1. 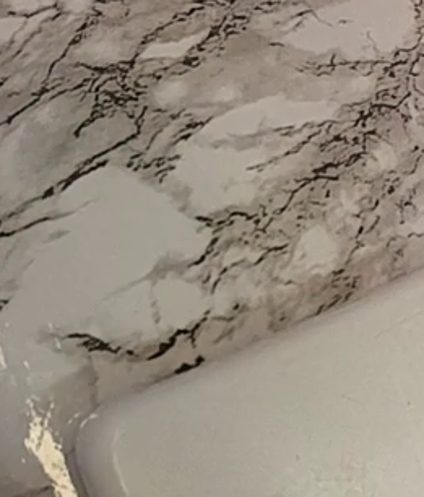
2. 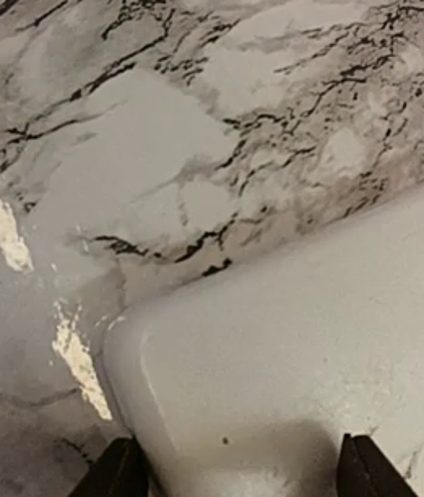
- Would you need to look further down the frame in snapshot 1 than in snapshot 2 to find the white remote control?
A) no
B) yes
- B) yes
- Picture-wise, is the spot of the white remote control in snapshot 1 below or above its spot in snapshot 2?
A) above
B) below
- B) below
